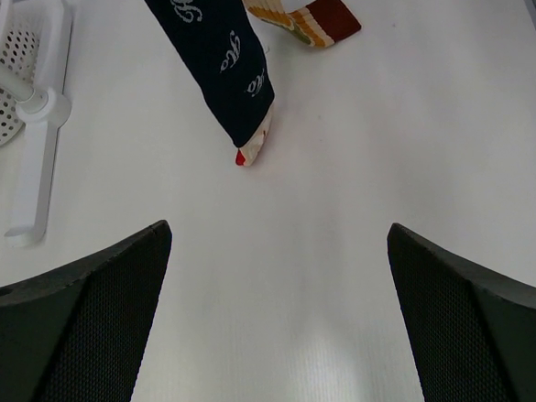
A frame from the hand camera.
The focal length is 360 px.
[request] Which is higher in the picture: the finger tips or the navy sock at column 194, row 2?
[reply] The navy sock at column 194, row 2.
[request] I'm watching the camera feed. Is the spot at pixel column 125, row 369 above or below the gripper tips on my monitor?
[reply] Below.
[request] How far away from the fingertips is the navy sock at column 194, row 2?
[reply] Roughly 6.3 in.
